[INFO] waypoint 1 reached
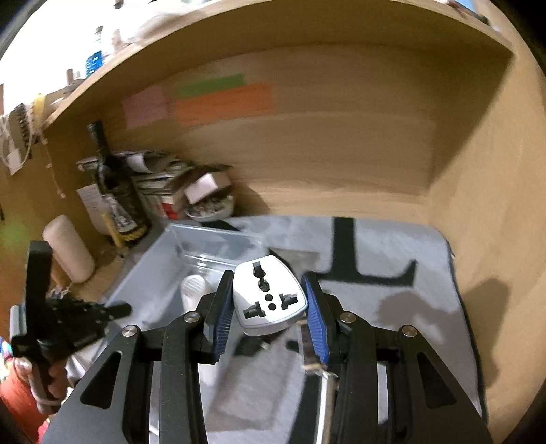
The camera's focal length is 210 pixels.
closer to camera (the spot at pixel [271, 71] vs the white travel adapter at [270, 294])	The white travel adapter at [270, 294]
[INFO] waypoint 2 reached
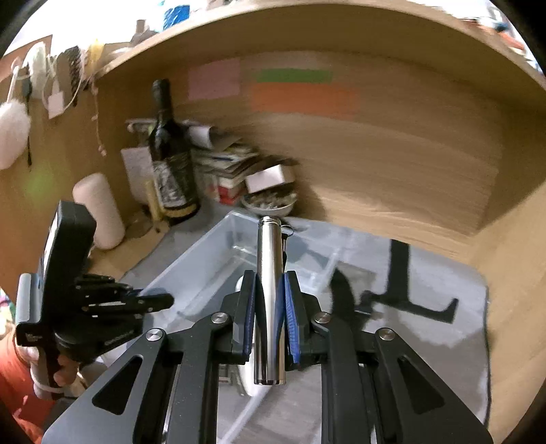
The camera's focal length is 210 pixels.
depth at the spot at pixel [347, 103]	30 cm
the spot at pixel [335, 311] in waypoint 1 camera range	8 cm
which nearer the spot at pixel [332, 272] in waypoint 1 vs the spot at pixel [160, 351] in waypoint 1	The spot at pixel [160, 351] in waypoint 1
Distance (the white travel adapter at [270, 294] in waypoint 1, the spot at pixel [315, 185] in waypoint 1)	35 cm
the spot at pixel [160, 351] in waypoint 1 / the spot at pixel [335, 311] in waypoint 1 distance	7 cm
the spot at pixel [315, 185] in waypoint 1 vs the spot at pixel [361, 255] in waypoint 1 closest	The spot at pixel [361, 255] in waypoint 1
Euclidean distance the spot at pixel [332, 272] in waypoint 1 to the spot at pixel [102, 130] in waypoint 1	46 cm
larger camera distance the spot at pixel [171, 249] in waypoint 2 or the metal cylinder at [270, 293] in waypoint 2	The spot at pixel [171, 249] in waypoint 2
